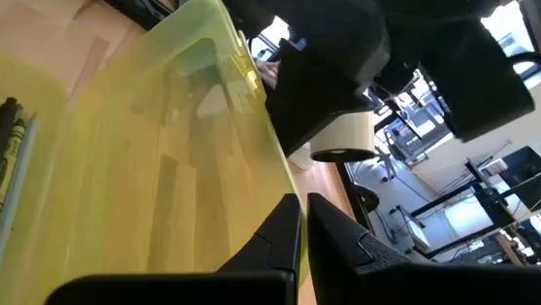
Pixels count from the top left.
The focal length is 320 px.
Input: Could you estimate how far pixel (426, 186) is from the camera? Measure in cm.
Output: Estimated at 456.3 cm.
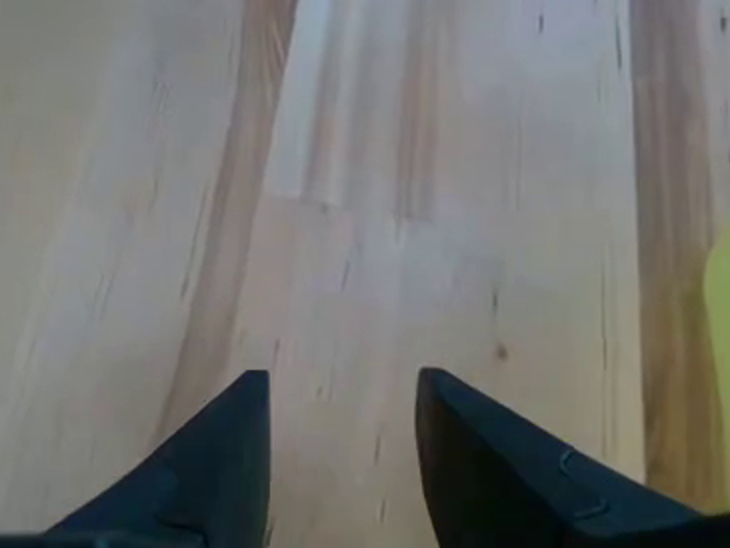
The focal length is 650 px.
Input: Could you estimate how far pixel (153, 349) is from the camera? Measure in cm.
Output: Estimated at 13.2 cm.
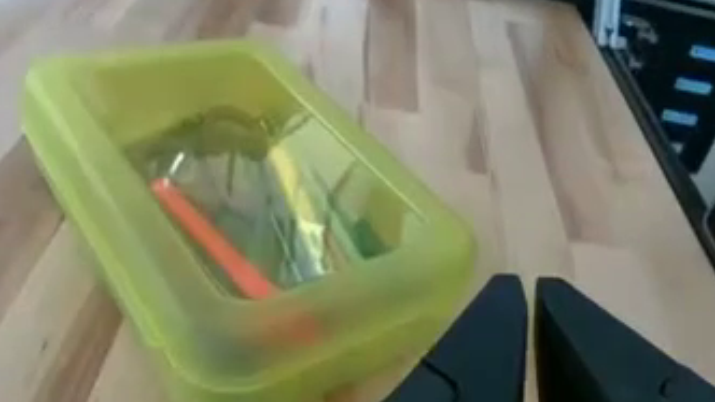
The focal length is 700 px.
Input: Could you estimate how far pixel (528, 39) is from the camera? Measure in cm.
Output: Estimated at 64.2 cm.
